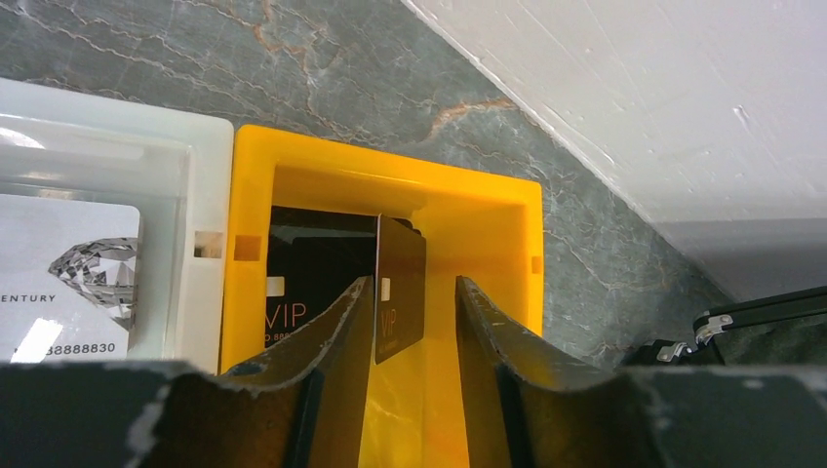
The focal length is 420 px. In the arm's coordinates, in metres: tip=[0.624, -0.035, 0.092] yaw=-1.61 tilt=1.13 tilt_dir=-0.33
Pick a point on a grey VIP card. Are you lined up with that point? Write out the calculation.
Grey VIP card: at (70, 239)
Spot straight below the gripper: (340, 293)
Error right in the picture ≈ -0.103 m
Error up in the picture ≈ 0.015 m
Picture right, in the arm's axes = (cos(yaw), sin(yaw)) = (cos(-1.61), sin(-1.61)) = (-0.039, -0.999)
Picture up, in the arm's axes = (-sin(yaw), cos(yaw)) = (0.999, -0.039)
Move = error right * picture right + error up * picture up = -0.103 * (-0.039, -0.999) + 0.015 * (0.999, -0.039) = (0.019, 0.102) m
New position = tip + move = (0.624, -0.035) + (0.019, 0.102) = (0.643, 0.067) m
Distance to move = sqrt(0.019^2 + 0.102^2) = 0.104 m
Lined up (within 0.02 m)? 0.104 >= 0.02, so no
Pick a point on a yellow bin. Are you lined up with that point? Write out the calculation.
Yellow bin: at (497, 231)
Spot straight below the gripper: (340, 293)
Error right in the picture ≈ 0.044 m
Error up in the picture ≈ 0.026 m
Picture right, in the arm's axes = (cos(yaw), sin(yaw)) = (cos(-1.61), sin(-1.61)) = (-0.039, -0.999)
Picture up, in the arm's axes = (-sin(yaw), cos(yaw)) = (0.999, -0.039)
Move = error right * picture right + error up * picture up = 0.044 * (-0.039, -0.999) + 0.026 * (0.999, -0.039) = (0.024, -0.045) m
New position = tip + move = (0.624, -0.035) + (0.024, -0.045) = (0.648, -0.080) m
Distance to move = sqrt(0.024^2 + (-0.045)^2) = 0.051 m
Lined up (within 0.02 m)? 0.051 >= 0.02, so no
